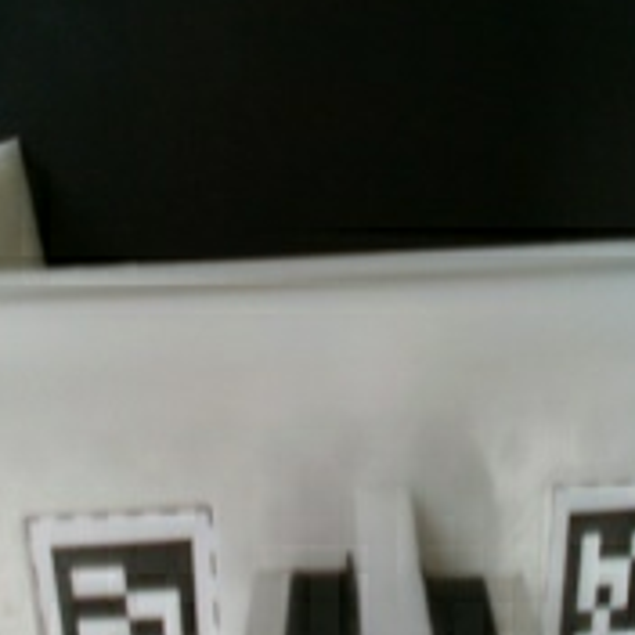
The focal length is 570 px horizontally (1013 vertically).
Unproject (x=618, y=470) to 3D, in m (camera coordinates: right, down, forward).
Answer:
(0.058, 0.017, 0.108)

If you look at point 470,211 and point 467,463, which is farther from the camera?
point 470,211

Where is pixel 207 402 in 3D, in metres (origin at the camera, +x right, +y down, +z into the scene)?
(-0.020, 0.009, 0.106)

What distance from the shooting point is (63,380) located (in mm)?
105

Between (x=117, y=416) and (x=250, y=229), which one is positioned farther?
(x=250, y=229)

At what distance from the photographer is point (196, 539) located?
0.112 meters

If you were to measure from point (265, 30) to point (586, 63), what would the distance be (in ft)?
0.234

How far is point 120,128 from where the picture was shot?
4.94 inches

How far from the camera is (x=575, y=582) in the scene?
0.373ft

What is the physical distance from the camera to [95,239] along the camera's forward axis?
13.0 cm

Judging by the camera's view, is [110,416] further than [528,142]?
No

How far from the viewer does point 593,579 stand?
114 mm

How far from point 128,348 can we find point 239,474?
0.079ft

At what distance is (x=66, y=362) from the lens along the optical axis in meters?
0.104

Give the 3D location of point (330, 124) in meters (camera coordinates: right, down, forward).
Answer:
(0.003, -0.024, 0.126)

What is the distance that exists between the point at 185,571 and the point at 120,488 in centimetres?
1.5

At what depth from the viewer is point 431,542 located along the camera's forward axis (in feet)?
0.366

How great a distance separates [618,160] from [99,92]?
11.7cm

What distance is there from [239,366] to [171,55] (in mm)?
44

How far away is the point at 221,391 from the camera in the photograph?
0.345 feet
